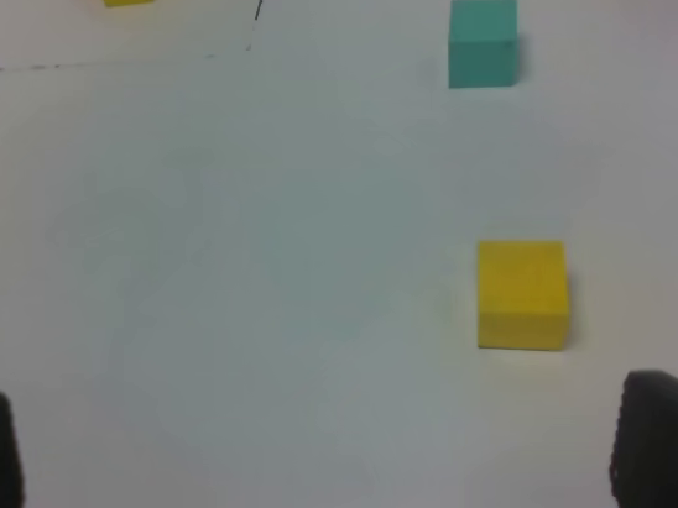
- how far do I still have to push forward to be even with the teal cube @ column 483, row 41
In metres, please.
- ~0.341 m
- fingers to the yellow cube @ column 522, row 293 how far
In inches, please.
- ~9.5 in
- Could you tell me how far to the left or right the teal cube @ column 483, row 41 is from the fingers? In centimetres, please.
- right by 12.2 cm
